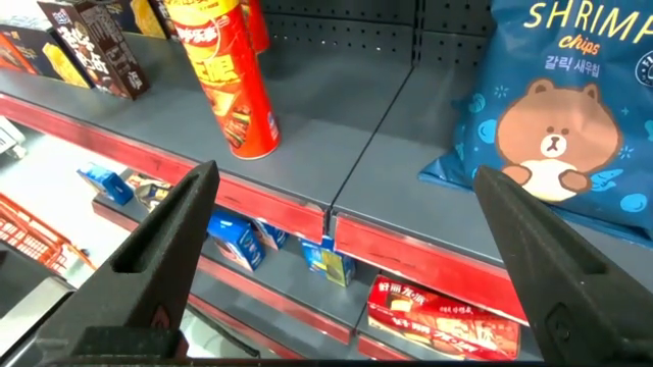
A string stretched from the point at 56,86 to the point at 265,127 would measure 49 cm.
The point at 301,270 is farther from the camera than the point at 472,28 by 31 cm.
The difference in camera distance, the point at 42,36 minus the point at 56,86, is -8 cm.
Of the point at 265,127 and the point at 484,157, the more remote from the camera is the point at 265,127.
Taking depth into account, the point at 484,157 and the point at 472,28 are 23 cm apart.
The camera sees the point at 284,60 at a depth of 55 cm.
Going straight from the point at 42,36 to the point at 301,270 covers 62 cm.
